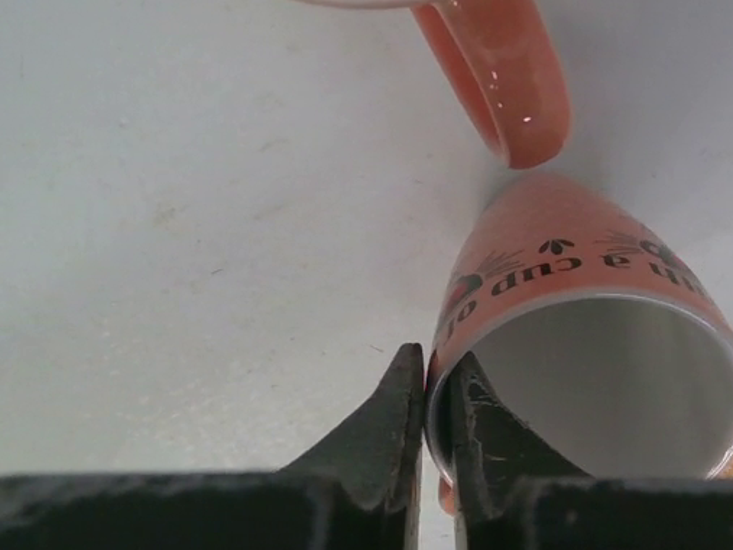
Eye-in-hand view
Question: How far does the spot at column 548, row 5 lie from the point of view of this shot? [inches] Digits only.
Answer: 7.0

Question: How far does the spot at column 408, row 332 lie from the point of view of this shot? [inches] Digits only.
Answer: 8.6

Question: How far does the spot at column 487, row 38 lie from the point of view of this shot? [inches] Digits only.
Answer: 4.1

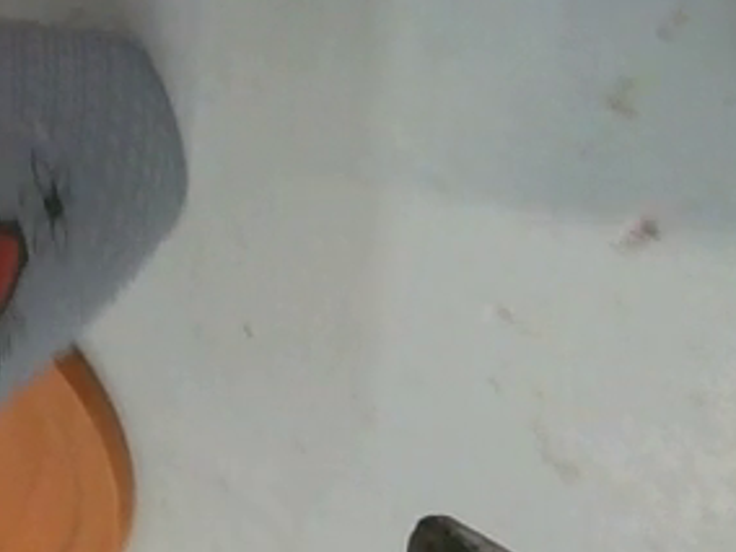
Question: How far does the spot at column 493, row 226 lie from the point of view of this shot? [inches] Digits only.
Answer: 7.5

Question: How far does the spot at column 273, row 193 lie from the point of view of this shot? [inches] Digits only.
Answer: 8.0

Question: How far does the spot at column 167, row 200 lie from the point of view of this shot? [inches] Digits only.
Answer: 7.9

